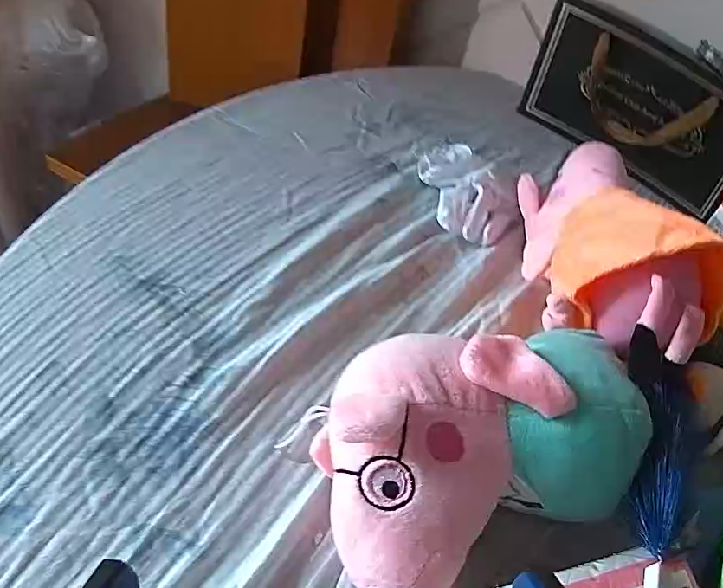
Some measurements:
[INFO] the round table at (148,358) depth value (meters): 0.293
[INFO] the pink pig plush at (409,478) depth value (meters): 0.208
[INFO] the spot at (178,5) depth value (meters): 0.732
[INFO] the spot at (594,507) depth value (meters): 0.223
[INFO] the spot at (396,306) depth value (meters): 0.350
